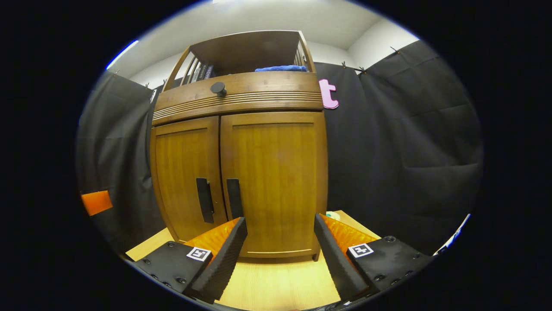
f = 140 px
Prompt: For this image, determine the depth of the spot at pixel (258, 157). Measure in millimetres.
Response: 338 millimetres.

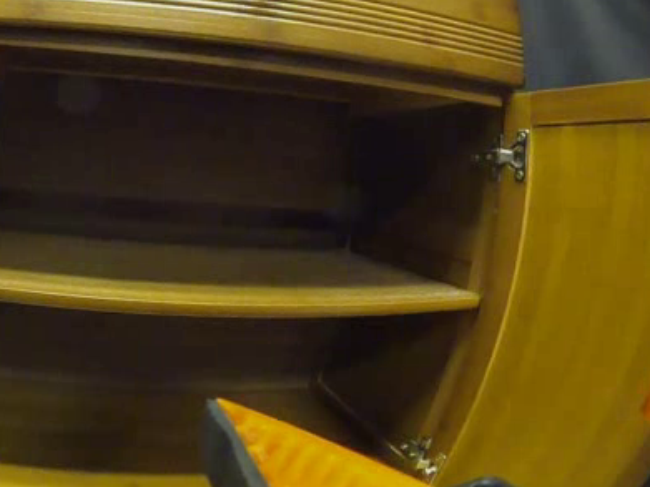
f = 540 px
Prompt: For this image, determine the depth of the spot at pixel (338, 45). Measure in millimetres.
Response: 418 millimetres.

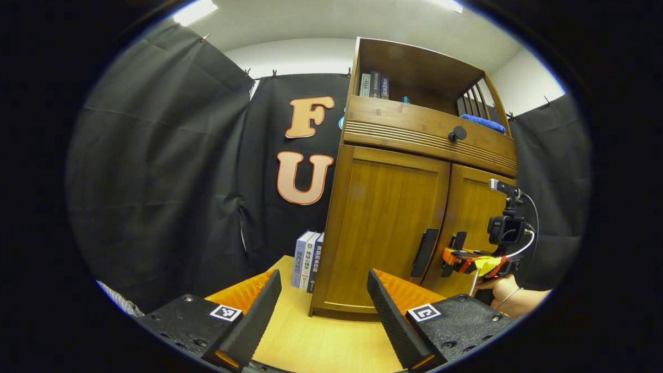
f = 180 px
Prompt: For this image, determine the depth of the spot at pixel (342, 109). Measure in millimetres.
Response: 949 millimetres.

